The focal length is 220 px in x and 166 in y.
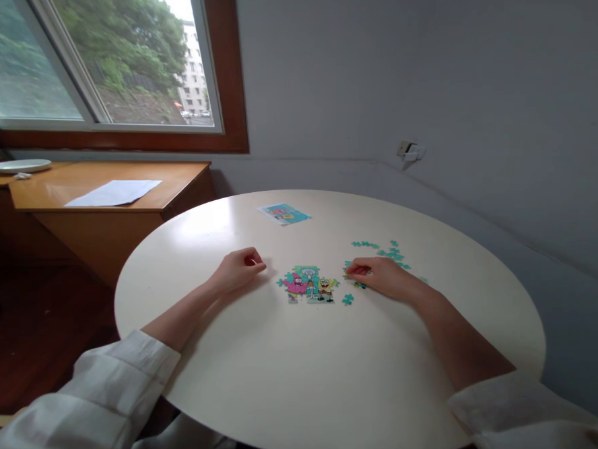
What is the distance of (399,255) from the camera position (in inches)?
19.13

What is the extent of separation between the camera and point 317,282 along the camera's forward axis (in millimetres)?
388

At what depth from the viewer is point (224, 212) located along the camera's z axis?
607mm

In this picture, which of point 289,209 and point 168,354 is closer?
point 168,354

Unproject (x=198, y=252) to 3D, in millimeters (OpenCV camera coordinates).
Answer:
(-216, 79, 445)

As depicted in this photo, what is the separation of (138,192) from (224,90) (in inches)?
32.57

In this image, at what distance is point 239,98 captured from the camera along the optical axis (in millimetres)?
1119

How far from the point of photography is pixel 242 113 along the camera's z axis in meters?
1.169

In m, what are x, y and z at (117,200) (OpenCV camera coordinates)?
(-0.628, -0.113, 0.705)

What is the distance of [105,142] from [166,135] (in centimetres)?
37.9

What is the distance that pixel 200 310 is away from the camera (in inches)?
11.19

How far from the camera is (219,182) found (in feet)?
4.359

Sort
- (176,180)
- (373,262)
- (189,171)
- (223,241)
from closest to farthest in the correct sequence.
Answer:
(373,262) < (223,241) < (176,180) < (189,171)

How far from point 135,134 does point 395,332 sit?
1.655 metres

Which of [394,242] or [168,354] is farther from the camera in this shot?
[394,242]

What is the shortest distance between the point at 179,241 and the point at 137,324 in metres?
0.233

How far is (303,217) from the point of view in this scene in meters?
0.614

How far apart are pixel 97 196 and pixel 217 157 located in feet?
2.440

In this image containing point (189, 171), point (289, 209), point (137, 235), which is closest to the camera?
point (289, 209)

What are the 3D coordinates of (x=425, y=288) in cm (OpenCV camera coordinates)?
(17.3, 11.7, 30.8)

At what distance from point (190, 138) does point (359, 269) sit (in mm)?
1346

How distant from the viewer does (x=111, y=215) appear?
0.666 m
